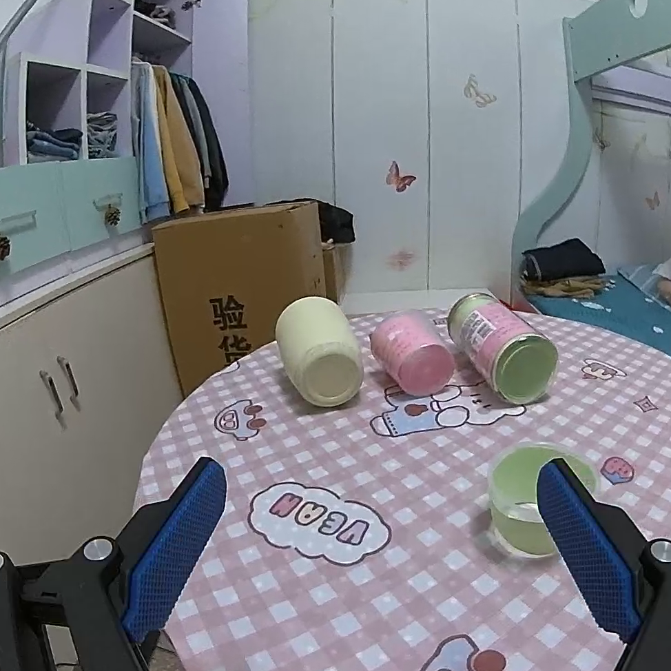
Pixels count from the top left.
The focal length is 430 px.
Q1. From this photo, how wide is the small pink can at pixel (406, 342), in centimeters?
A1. Roughly 5.9 centimetres

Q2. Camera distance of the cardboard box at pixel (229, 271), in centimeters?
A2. Roughly 109.4 centimetres

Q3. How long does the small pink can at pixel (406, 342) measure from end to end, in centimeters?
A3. Roughly 8.7 centimetres

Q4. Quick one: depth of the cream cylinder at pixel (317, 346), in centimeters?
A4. Roughly 35.6 centimetres

